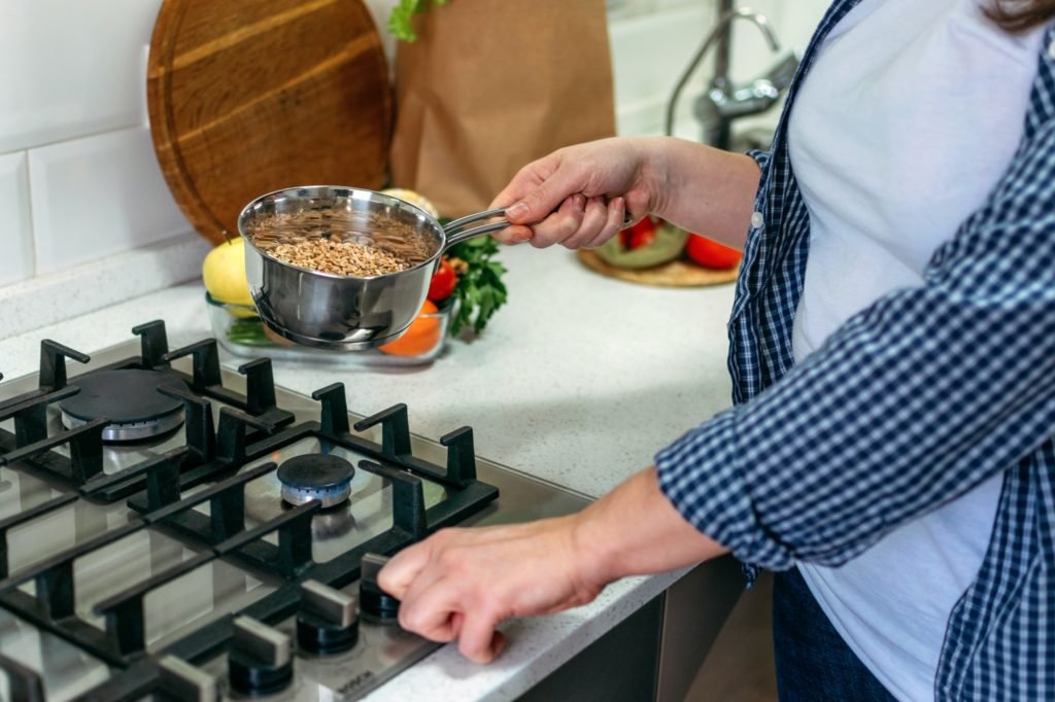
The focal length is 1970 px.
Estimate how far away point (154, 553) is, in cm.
145.6
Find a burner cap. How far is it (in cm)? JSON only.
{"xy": [125, 402], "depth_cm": 162.0}
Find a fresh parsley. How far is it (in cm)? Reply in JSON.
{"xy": [477, 282], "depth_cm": 189.3}
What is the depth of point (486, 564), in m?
1.353
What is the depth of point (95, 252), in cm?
191.5
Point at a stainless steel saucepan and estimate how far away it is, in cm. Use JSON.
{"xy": [348, 295], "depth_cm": 150.6}
